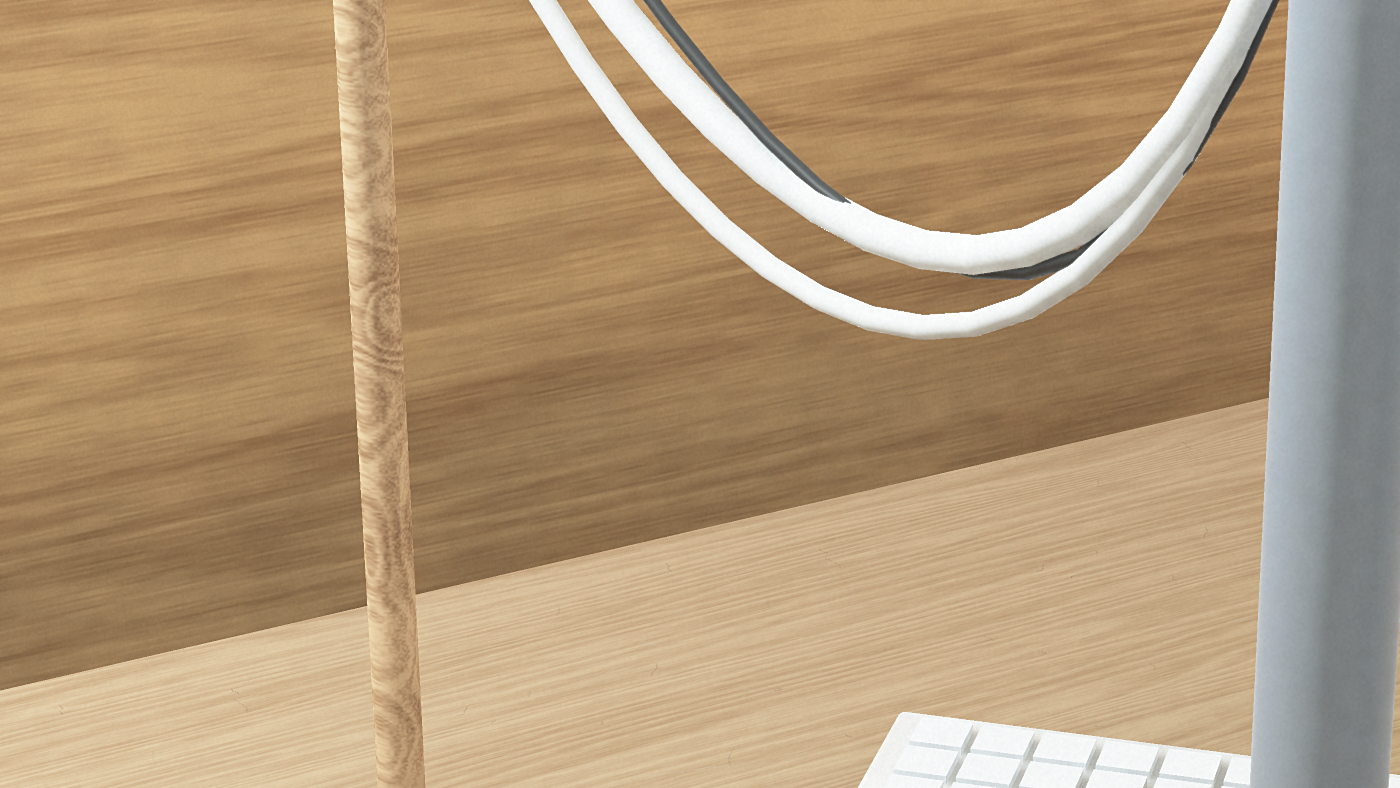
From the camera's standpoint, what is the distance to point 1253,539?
3.962ft

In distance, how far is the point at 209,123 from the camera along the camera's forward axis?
1.200 metres

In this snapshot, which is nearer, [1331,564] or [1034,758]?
[1331,564]

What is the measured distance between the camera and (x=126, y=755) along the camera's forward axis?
3.509 feet

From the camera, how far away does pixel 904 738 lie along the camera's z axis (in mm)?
1042

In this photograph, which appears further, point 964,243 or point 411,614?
point 411,614

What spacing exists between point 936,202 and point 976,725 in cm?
35.6

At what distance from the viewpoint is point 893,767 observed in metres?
1.025

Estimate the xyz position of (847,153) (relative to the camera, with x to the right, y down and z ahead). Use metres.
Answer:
(0.057, -0.093, 1.331)

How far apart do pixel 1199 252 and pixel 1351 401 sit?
769 millimetres

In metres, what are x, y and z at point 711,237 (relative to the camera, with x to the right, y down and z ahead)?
(0.004, -0.060, 1.314)

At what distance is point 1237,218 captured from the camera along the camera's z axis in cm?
143.4

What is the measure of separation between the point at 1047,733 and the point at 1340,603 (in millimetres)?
360

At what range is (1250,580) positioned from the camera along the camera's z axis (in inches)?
46.30

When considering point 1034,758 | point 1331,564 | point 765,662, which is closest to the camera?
point 1331,564

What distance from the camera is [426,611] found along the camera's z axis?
1.163 m

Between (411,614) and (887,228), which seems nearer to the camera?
(887,228)

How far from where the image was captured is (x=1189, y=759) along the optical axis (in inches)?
40.18

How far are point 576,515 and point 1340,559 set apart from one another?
0.669 metres

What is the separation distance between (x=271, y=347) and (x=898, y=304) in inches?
10.47

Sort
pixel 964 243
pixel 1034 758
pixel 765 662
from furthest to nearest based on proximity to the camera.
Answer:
pixel 765 662, pixel 1034 758, pixel 964 243

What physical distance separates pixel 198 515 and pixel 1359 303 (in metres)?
0.667

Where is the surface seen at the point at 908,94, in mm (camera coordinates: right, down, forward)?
(81, -116, 1335)
